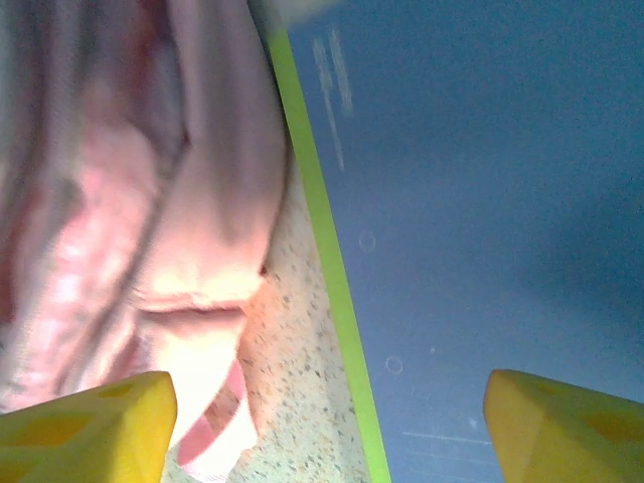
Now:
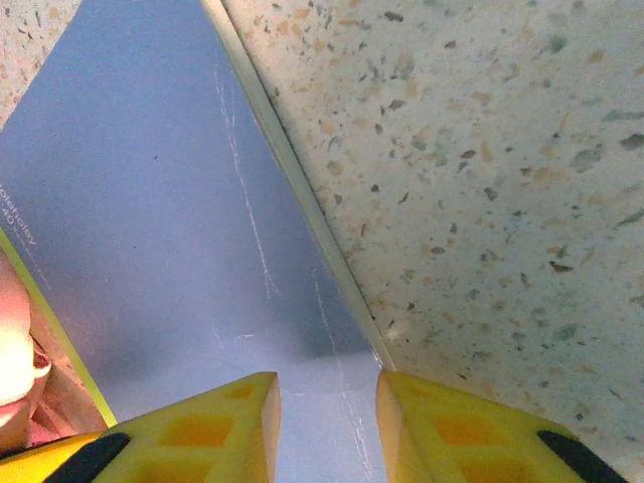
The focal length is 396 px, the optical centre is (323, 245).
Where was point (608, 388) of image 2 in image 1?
out of view
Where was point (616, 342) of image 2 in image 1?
out of view
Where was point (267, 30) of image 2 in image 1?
out of view
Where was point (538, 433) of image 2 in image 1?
on the gripper
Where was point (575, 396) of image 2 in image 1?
out of view
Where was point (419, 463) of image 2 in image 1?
on the gripper
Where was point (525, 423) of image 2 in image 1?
on the gripper
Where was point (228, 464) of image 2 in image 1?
on the gripper
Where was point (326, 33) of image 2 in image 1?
out of view
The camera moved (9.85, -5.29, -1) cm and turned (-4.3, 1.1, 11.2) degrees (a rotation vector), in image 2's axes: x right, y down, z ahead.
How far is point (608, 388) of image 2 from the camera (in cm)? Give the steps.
In image 1: out of view, so can't triangulate
Depth ~ 7.0 cm
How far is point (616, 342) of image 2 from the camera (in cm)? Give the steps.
In image 1: out of view, so can't triangulate
Depth ~ 6.7 cm
